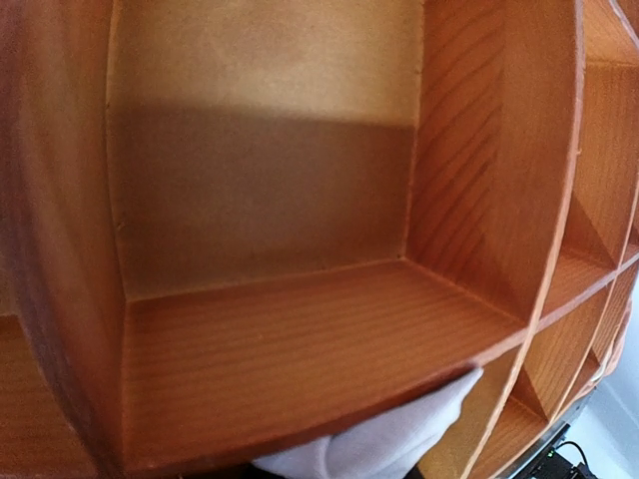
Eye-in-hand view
How much space is there between your fingertips and the cloth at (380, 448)?
A: 2.0 inches
B: 1.3 inches
=> A
